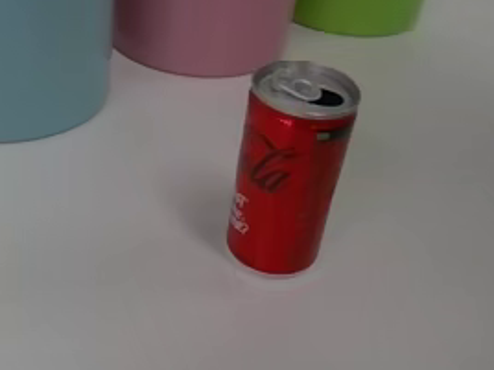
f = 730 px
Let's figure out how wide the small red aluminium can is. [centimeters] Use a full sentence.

A grasp on the small red aluminium can requires a jaw opening of about 5.0 cm.

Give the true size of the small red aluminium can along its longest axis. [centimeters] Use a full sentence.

The actual length of the small red aluminium can is close to 11.1 cm.

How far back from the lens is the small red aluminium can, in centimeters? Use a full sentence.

The small red aluminium can sits 34.4 cm from the camera.

